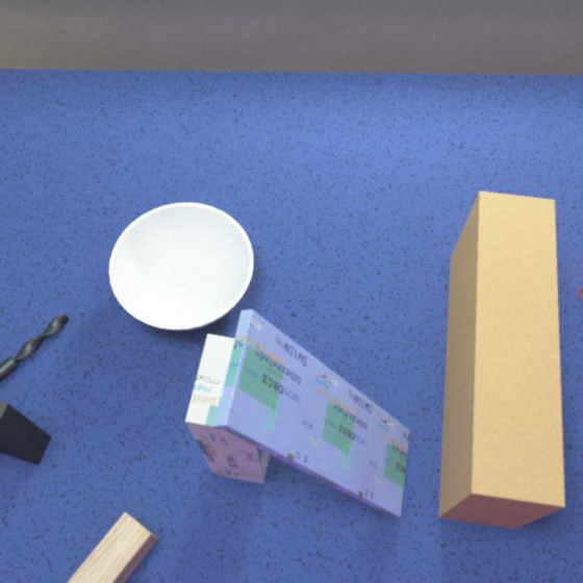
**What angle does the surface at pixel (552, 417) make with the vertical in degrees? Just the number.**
90

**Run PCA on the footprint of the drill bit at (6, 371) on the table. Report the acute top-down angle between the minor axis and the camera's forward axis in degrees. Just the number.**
48

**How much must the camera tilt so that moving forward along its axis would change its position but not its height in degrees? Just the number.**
64

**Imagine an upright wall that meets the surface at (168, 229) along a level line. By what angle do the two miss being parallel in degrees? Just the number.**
32

